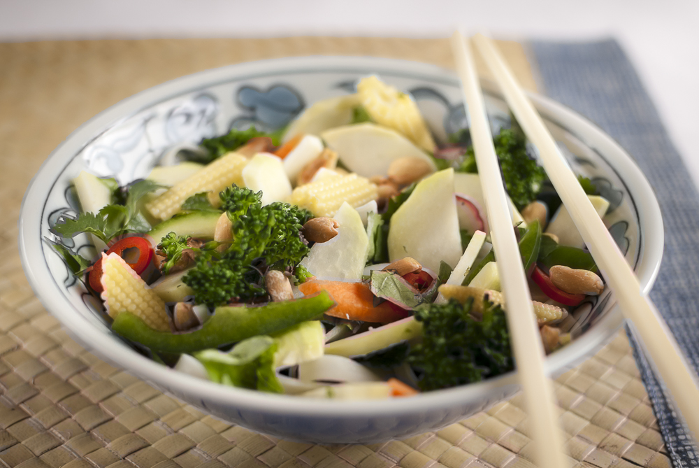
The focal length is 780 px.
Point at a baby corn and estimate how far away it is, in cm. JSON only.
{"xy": [200, 184], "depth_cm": 27.3}
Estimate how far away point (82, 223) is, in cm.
24.9
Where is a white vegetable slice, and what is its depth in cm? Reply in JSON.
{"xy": [370, 148], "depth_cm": 30.3}
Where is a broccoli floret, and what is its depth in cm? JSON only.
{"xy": [249, 248], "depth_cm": 23.4}
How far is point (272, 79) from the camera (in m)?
0.33
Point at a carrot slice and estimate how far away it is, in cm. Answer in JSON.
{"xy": [354, 301], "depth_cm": 23.4}
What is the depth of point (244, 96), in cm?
32.8
